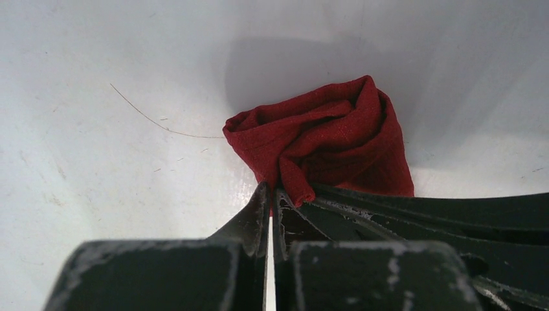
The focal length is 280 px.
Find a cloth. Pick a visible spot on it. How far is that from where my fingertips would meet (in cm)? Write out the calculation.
Where the fingertips would meet: pixel (272, 190), depth ~ 14.9 cm
Cloth: pixel (323, 137), depth ~ 13.4 cm
Forward = object depth - fingertip depth = 13.4 - 14.9 = -1.5 cm
Right of the fingertips ~ 2.4 cm
Down from the fingertips ~ -2.7 cm
Straight-line distance = sqrt(forward**2 + right**2 + down**2) = sqrt((-1.5)**2 + 2.4**2 + (-2.7)**2) = 3.9 cm
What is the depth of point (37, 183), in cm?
17.7
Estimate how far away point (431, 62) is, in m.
0.136
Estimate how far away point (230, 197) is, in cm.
19.2
